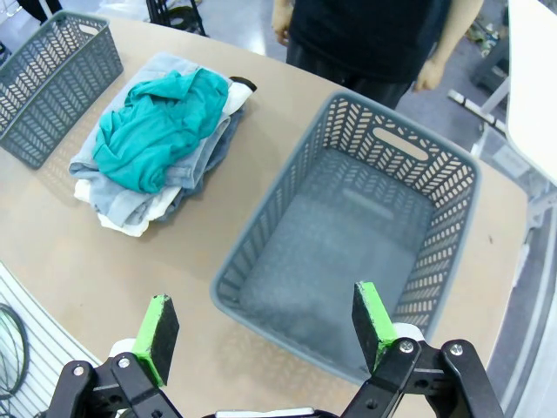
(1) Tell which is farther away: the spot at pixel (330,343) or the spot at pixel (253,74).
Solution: The spot at pixel (253,74).
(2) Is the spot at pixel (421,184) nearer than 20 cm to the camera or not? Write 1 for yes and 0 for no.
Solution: 0
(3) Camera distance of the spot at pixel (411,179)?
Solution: 45.3 cm.
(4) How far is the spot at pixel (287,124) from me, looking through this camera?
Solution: 50.9 cm.
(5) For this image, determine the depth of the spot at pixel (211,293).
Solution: 29.2 cm.
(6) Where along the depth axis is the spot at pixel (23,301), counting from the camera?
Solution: 52.5 cm.
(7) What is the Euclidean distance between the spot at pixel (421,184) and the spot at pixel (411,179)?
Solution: 1.8 cm.
